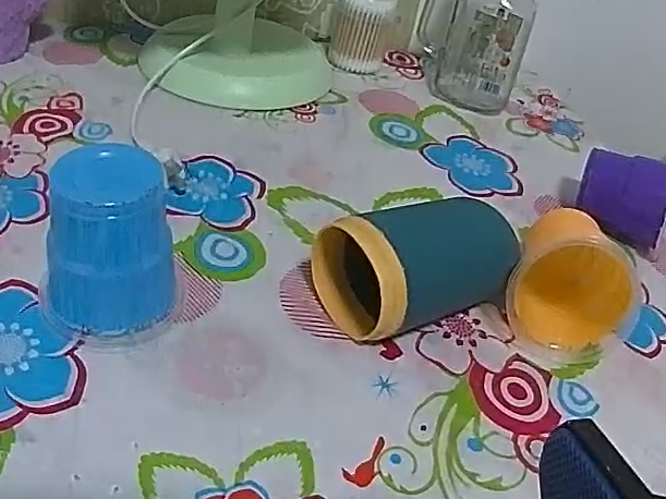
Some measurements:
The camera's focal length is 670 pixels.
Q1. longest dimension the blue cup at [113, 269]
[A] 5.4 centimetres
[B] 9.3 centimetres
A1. B

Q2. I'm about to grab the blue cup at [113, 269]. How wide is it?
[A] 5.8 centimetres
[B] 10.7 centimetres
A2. A

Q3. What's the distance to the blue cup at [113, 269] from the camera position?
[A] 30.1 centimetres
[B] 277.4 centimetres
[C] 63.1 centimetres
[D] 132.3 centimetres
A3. A

